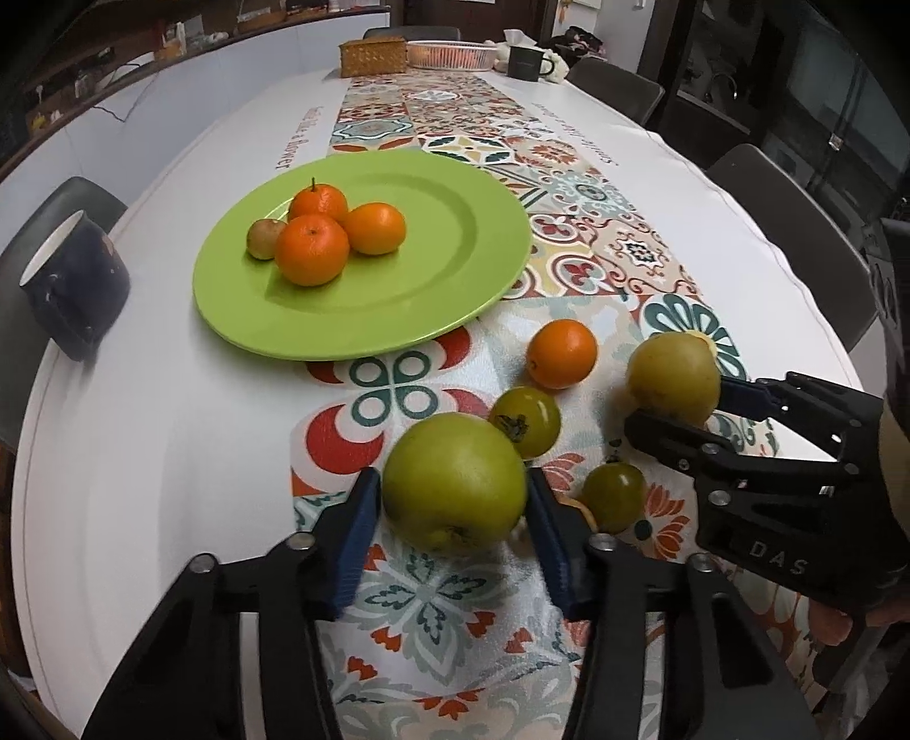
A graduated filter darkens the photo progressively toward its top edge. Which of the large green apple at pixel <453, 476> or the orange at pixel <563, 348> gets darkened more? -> The orange
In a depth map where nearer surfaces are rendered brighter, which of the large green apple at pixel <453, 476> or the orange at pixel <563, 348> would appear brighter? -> The large green apple
